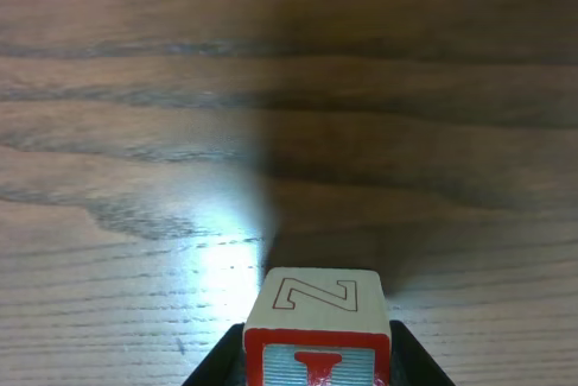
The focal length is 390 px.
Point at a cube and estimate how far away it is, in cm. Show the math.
Position in the image: (317, 327)
Endpoints: (245, 347), (389, 347)
Size in the image = 389 - 245 = 144 px
Real size: about 2.9 cm
Depth = focal length * real size / size in the image = 390 * 2.9 / 144 = 7.9 cm
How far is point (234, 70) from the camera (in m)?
0.089
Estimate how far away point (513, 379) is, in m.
0.116
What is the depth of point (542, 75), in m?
0.085
